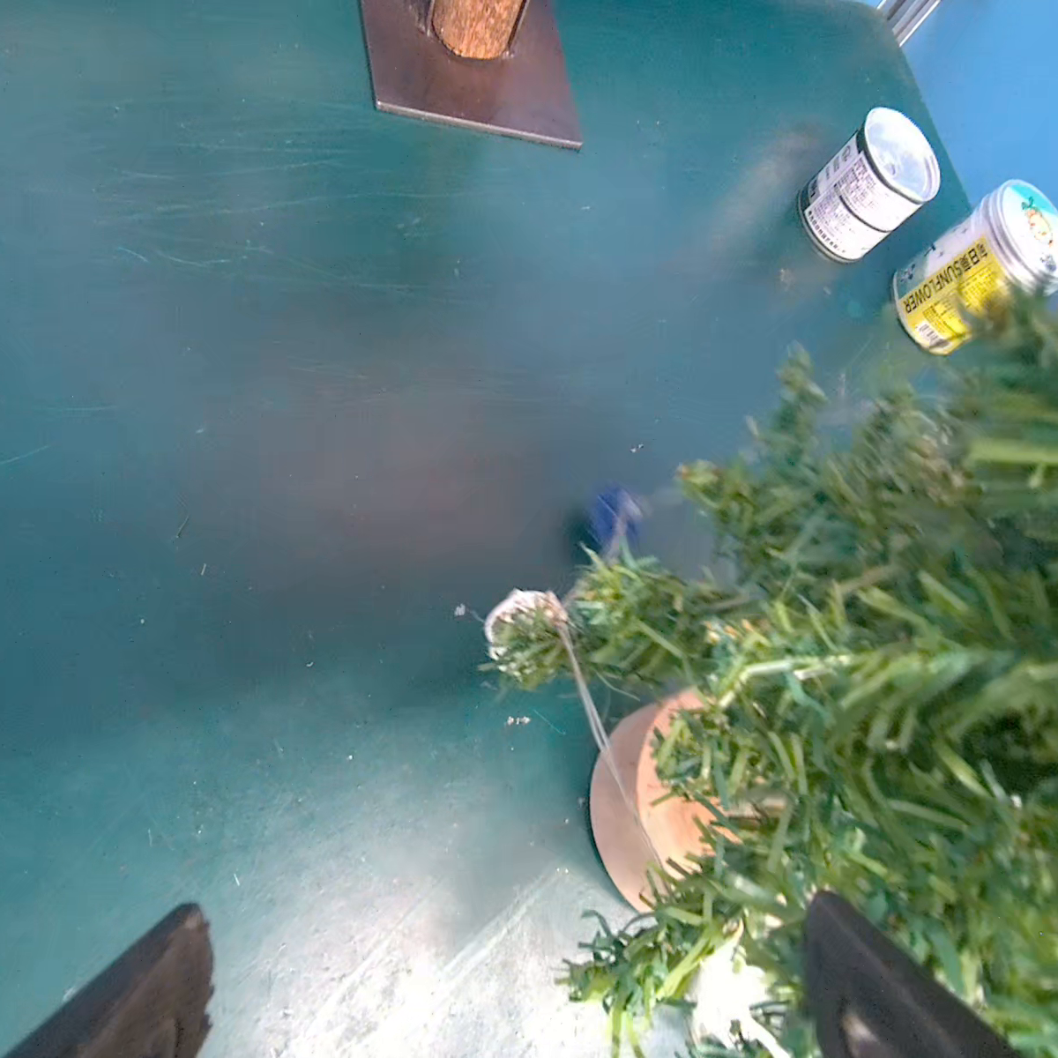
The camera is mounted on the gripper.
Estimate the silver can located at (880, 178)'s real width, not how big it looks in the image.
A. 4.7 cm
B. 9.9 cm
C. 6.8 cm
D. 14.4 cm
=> C
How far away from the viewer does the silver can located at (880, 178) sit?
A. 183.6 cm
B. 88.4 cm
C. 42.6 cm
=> C
